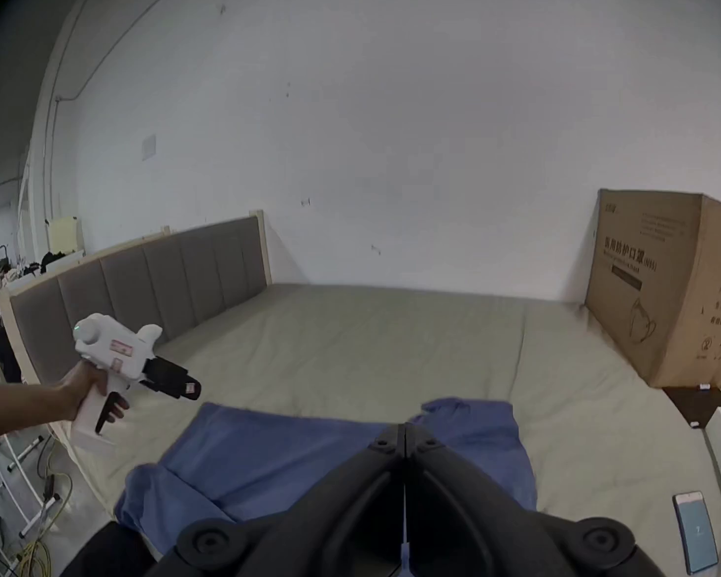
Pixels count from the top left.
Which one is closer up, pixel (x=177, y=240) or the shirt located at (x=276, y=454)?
shirt located at (x=276, y=454)
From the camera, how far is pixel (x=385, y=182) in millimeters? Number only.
1088
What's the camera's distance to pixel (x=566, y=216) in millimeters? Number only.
858
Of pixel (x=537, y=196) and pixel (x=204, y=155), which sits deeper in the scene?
pixel (x=204, y=155)
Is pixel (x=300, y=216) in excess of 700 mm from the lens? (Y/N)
Y.
